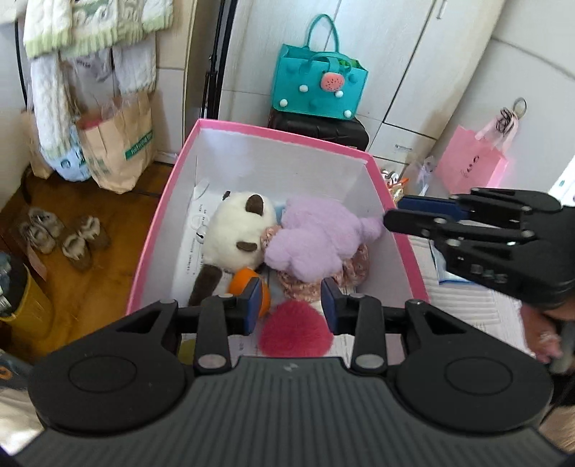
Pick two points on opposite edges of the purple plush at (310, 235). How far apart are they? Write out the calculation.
Real span ≈ 7.2 cm
Edges: (281, 223), (353, 254)
Span in pixels = √((353 − 281)² + (254 − 223)²) = 78 px
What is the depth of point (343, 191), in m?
0.341
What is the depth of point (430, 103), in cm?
101.2
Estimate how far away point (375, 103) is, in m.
1.024
